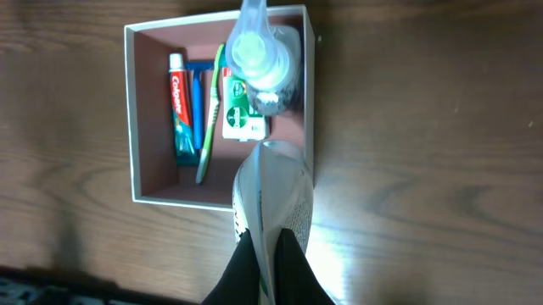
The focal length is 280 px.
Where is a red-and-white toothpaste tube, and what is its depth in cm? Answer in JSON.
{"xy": [185, 152], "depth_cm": 37.2}
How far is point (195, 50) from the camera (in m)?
0.362
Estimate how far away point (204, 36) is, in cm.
31.8
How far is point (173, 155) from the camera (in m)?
0.376
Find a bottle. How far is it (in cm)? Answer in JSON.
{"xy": [263, 46], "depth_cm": 17.7}
